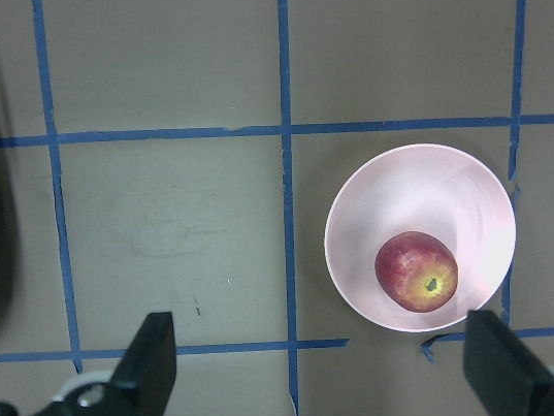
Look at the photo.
est. distance the spot at x=230, y=34 to the spot at x=103, y=328 (cm)	34.1
the spot at x=103, y=328 z-depth (cm)	53.1
viewer distance to the spot at x=230, y=34 (cm)	48.0
distance camera to the spot at x=260, y=87 (cm)	49.0
distance camera to the spot at x=172, y=157 (cm)	50.1
